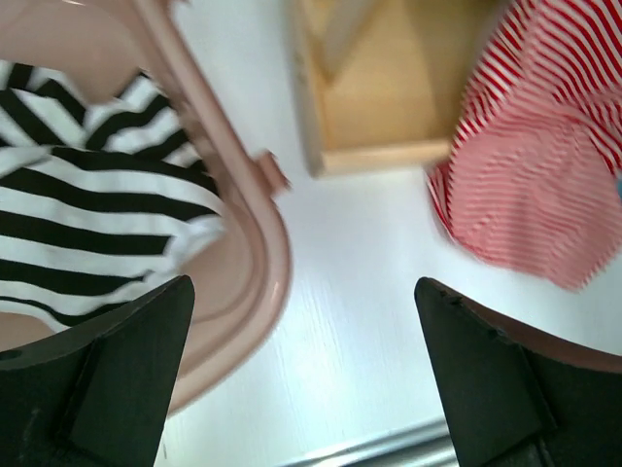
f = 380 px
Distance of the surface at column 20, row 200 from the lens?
30.8 centimetres.
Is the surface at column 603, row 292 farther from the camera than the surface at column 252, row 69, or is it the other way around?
The surface at column 603, row 292.
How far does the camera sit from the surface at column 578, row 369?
6.1 centimetres.
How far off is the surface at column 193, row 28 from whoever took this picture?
42.6 centimetres.
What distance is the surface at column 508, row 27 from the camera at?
36.4 centimetres.
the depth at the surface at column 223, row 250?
39.9 centimetres.
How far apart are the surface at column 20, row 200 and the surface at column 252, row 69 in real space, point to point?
26.9 centimetres.
